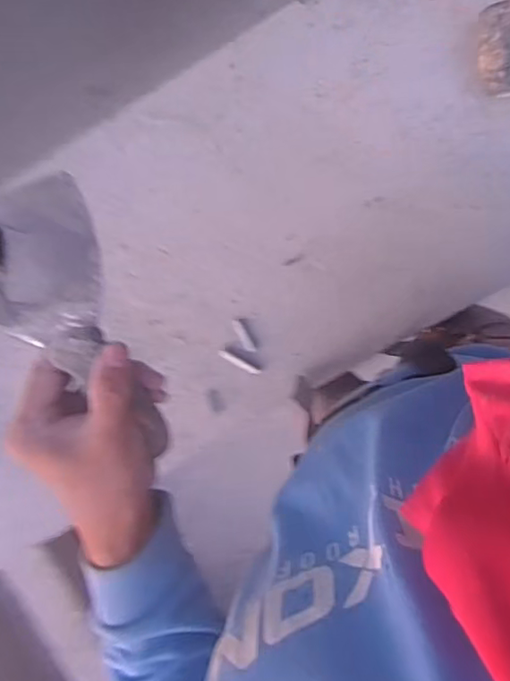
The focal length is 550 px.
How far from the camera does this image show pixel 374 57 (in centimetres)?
59.2

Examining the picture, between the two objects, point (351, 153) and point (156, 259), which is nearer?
point (351, 153)

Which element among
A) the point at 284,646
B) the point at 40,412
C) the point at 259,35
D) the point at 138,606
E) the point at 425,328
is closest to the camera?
the point at 284,646

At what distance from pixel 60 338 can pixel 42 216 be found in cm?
7.9

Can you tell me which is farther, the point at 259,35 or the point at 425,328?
the point at 425,328

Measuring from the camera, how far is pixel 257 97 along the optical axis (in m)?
0.625

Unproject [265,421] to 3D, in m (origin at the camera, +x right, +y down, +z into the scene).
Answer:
(0.016, 0.096, 0.717)

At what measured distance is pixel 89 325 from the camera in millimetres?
342

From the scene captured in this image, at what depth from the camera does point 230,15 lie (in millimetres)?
547

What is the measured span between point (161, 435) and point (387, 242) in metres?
0.393

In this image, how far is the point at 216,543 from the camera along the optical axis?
29.17 inches

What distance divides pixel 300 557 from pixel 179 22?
48.7cm

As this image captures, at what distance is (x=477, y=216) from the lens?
0.620 meters

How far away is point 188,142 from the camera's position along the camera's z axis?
65.0cm

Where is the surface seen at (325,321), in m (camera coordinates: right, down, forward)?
(0.089, -0.026, 0.687)

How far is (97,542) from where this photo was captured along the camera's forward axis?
1.210ft

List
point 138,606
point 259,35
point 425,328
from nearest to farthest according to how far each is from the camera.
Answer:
point 138,606, point 259,35, point 425,328

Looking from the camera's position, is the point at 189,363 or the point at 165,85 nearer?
the point at 165,85

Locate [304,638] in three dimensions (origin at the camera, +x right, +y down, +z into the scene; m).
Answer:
(0.024, 0.132, 0.271)

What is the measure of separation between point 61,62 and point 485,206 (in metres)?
0.474

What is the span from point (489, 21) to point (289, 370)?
45.3 centimetres

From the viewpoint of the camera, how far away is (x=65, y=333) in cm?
34.2

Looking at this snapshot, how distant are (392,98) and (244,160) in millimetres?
190
